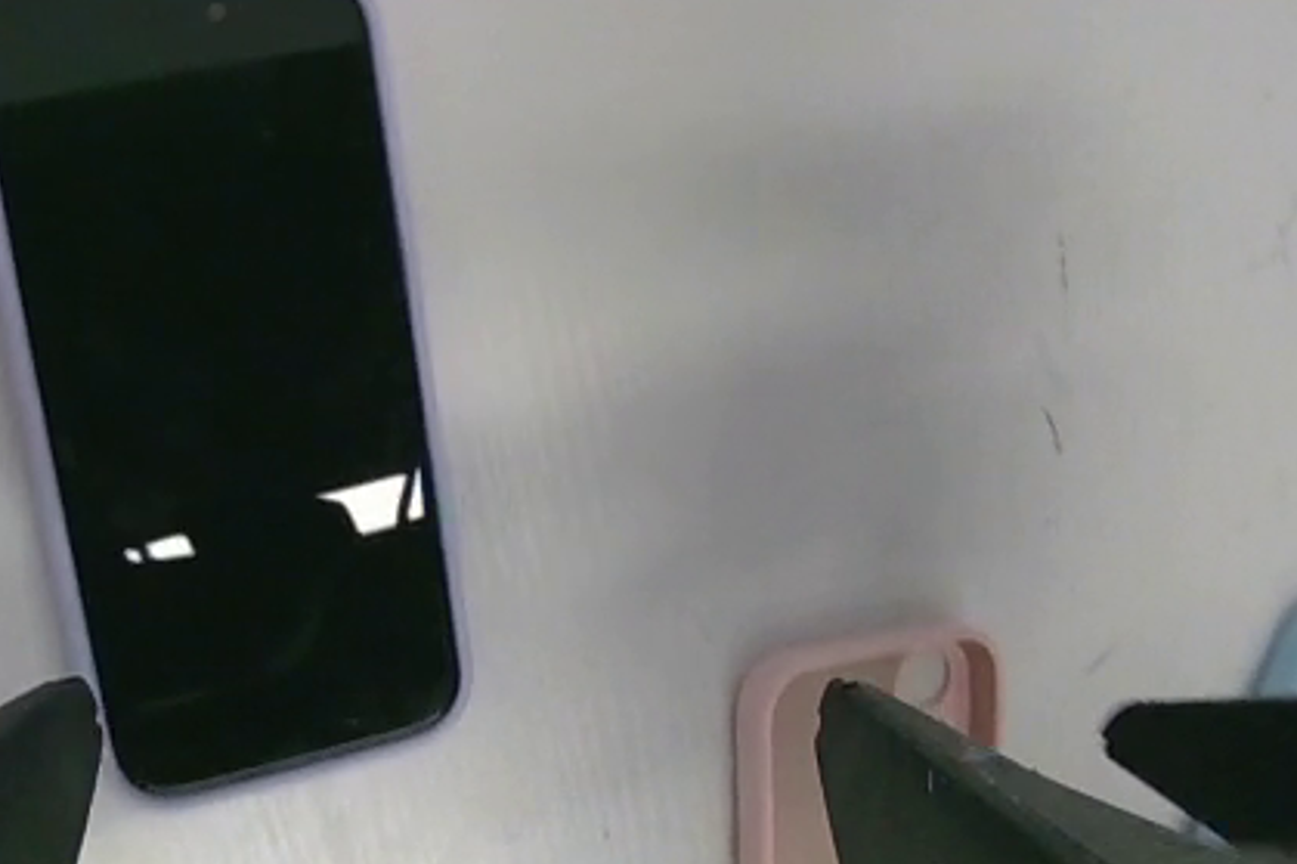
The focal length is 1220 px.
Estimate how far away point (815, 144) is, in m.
0.275
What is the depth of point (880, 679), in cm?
30.4
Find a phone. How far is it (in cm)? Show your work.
Pixel: (215, 363)
Opposite edges: (41, 397), (409, 327)
Size in the image = √((409 − 41)² + (397 − 327)²) = 375 px
Real size ≈ 6.9 cm
Distance = focal length × real size / size in the image = 1220 × 6.9 / 375 = 22.4 cm
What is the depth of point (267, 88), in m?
0.217
